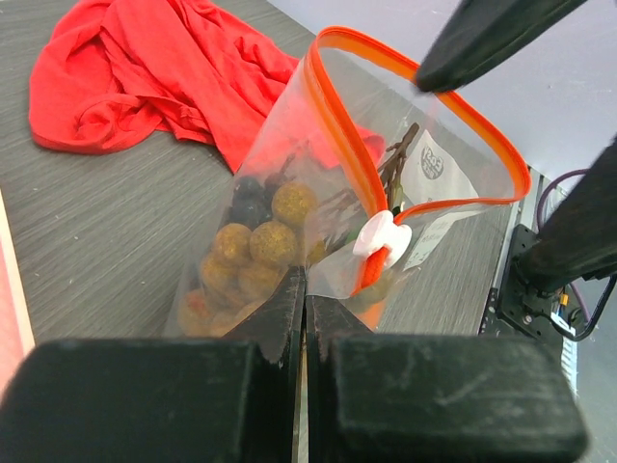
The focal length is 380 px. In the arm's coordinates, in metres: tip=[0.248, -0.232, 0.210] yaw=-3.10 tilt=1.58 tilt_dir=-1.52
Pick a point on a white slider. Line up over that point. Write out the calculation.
White slider: pixel (380, 231)
Where the gripper would land: (303, 276)
Offset right in the image ≈ 0.003 m
Offset up in the image ≈ -0.019 m, after correcting for the viewing angle (in raw pixels, the point is above the landing spot)
Image right, in the arm's axes = (cos(yaw), sin(yaw)) = (cos(-3.10), sin(-3.10)) = (-0.999, -0.042)
Image up, in the arm's axes = (-sin(yaw), cos(yaw)) = (0.042, -0.999)
Move = offset right × image right + offset up × image up = 0.003 × (-0.999, -0.042) + (-0.019) × (0.042, -0.999) = (-0.004, 0.019) m
Goal = tip + move = (0.248, -0.232) + (-0.004, 0.019) = (0.244, -0.213) m
Distance to move = √((-0.004)² + 0.019²) = 0.019 m
Lined up already (within 0.02 m)? 0.019 < 0.02, so yes
